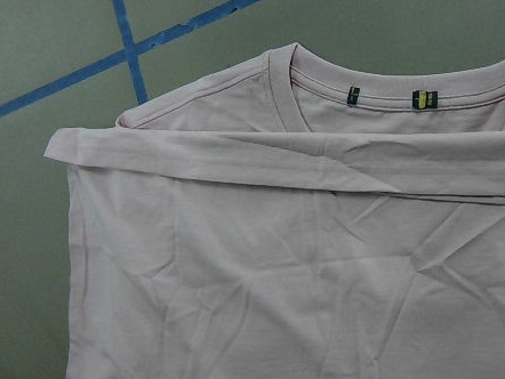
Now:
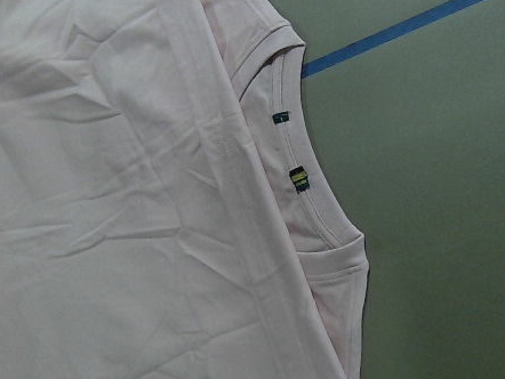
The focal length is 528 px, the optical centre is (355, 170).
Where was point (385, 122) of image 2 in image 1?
[395, 25]
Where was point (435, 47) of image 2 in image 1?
out of view
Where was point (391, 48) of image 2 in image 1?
out of view
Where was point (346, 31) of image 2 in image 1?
out of view
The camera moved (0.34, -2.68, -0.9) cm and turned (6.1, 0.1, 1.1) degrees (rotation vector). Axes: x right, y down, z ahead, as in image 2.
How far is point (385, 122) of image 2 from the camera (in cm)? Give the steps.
In image 1: (395, 25)
Lens distortion: small
Corrected for the turn = (395, 25) rotated by (-6.1, -0.1, -1.1) degrees = (391, 83)
Shift in y = 83 - 122 = -39 px
Pixels from centre = 83 - 170 = -87 px
Depth = (focal length * move down - pixels from centre * move ahead) / shift = (528 * (-2.68) - (-87) * (-0.9)) / (-39) = (-1415.04 - 78.3) / (-39) = -1493.34 / (-39) = 38.3 cm
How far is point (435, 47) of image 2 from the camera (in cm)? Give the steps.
In image 1: out of view, so can't triangulate
Depth by eye ~ 37.6 cm
